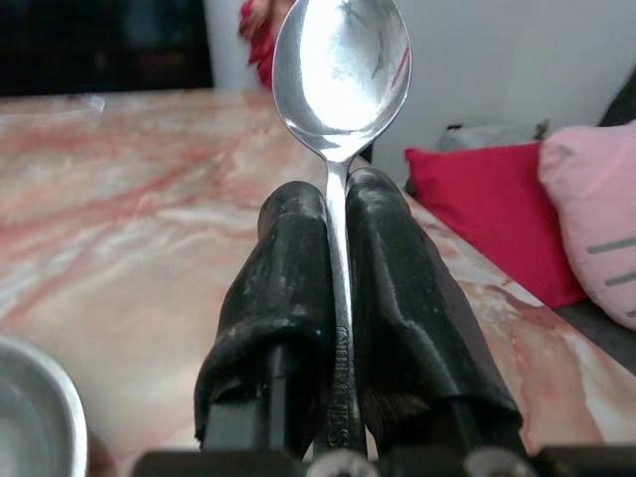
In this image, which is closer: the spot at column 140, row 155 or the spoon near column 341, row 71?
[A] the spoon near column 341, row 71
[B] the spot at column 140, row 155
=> [A]
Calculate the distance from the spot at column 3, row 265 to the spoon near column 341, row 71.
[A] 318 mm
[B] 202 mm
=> [A]
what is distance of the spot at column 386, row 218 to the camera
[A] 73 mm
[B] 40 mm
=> [A]
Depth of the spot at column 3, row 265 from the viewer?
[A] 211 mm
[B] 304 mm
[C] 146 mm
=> [B]
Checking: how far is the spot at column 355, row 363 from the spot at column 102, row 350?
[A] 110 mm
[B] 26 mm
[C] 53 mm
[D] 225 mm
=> [D]
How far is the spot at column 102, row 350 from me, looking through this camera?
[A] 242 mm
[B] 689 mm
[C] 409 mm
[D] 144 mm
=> [A]
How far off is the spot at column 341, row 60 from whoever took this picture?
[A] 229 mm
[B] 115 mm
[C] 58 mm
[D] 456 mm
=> [B]
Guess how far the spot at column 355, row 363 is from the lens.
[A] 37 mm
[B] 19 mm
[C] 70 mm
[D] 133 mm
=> [C]
